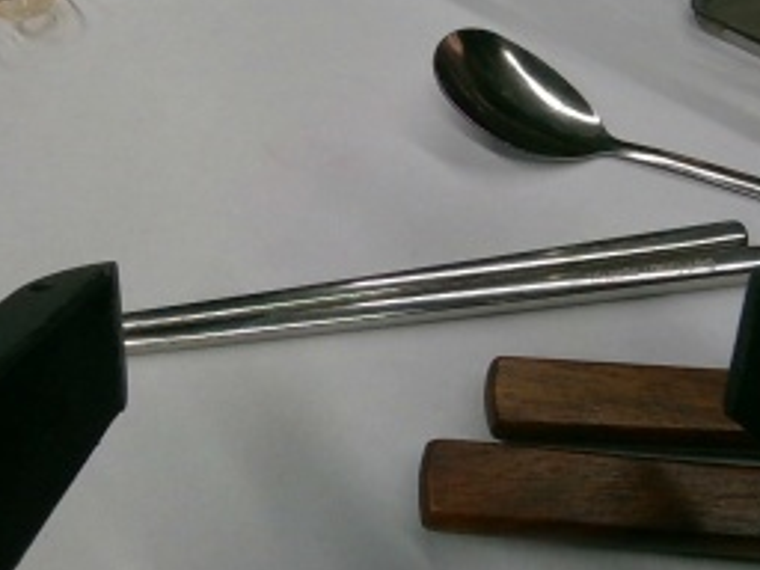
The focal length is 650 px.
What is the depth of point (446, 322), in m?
0.14
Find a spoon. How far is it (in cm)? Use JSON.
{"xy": [509, 93], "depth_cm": 16.7}
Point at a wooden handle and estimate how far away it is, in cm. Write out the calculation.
Pixel: (648, 503)
Endpoints: (638, 545), (645, 459)
Apparent size = sqrt((645 - 638)^2 + (545 - 459)^2) = 86 px
Real size ≈ 1.4 cm
Depth = focal length * real size / apparent size = 650 * 1.4 / 86 = 10.6 cm
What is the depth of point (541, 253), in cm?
14.9
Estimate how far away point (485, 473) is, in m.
0.11
